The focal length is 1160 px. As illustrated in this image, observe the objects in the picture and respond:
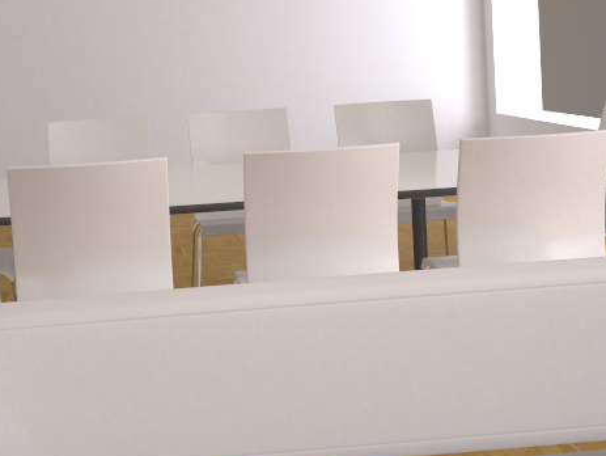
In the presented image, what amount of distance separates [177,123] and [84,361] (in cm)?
810

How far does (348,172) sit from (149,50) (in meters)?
6.45

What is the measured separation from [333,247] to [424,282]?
1.69m

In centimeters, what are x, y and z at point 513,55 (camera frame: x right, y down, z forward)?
(178, -147, 995)

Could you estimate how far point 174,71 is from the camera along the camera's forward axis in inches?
383

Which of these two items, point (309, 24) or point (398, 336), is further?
point (309, 24)

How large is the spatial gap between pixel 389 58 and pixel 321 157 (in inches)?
264

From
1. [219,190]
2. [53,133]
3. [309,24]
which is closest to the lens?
[219,190]

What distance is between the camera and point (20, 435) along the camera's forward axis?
177 centimetres

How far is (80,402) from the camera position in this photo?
1787 mm

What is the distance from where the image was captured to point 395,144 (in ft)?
11.5

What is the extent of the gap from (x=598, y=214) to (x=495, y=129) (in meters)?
6.43

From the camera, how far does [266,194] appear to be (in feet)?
11.5

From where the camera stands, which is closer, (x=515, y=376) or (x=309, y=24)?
(x=515, y=376)

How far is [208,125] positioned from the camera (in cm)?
546

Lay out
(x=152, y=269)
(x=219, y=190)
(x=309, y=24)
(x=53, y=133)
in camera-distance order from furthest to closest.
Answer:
(x=309, y=24) → (x=53, y=133) → (x=219, y=190) → (x=152, y=269)

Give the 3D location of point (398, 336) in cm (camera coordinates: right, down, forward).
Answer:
(15, 17, 187)

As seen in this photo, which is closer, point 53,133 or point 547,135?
point 547,135

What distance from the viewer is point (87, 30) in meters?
9.54

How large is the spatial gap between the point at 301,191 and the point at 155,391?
69.2 inches

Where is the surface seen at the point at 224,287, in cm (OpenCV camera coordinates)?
(-13, 10, 193)

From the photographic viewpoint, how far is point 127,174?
3.39m

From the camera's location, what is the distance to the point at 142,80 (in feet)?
31.8
